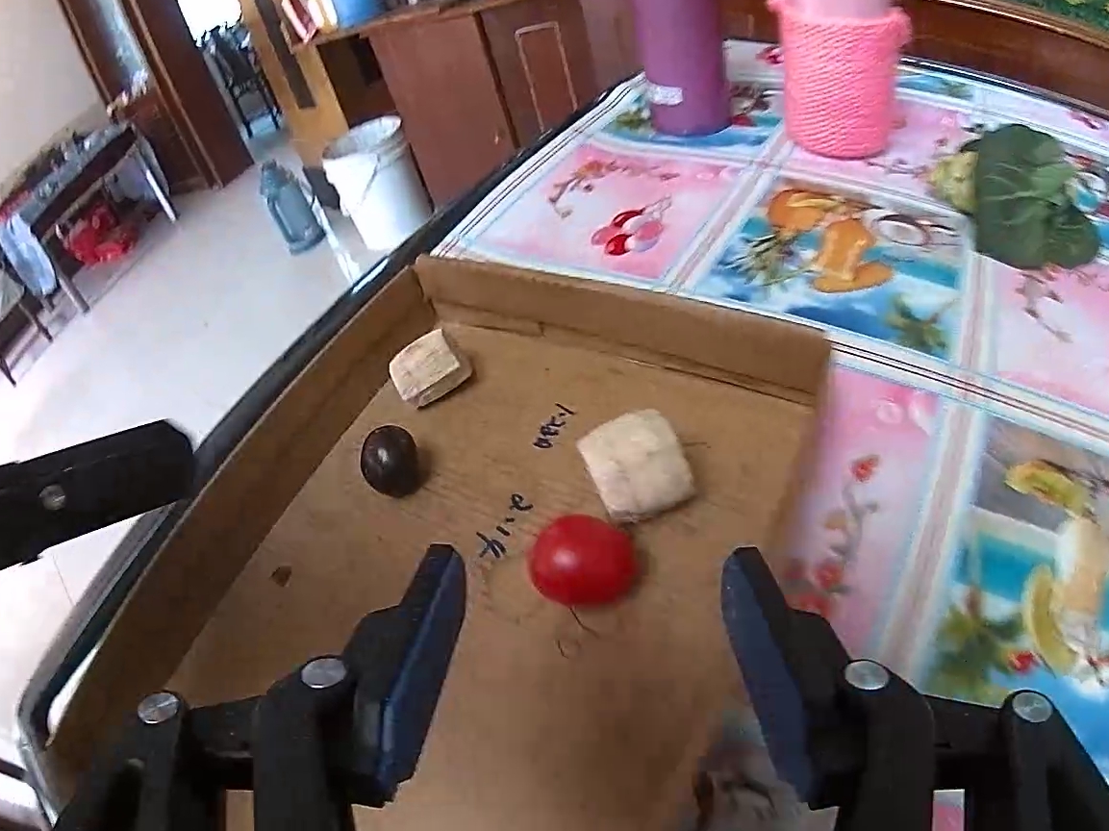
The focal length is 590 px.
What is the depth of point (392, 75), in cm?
142.0
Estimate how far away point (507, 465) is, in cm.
23.1
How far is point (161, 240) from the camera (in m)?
2.677
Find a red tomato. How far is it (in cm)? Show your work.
Position in the image: (580, 558)
Opposite edges: (528, 560), (635, 560)
Size in pixels = 635 − 528 = 107 px
True size ≈ 3.3 cm
Depth = focal length × true size ÷ size in pixels = 590 × 3.3 ÷ 107 = 18.2 cm
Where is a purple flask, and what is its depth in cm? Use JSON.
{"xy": [682, 20], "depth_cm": 33.5}
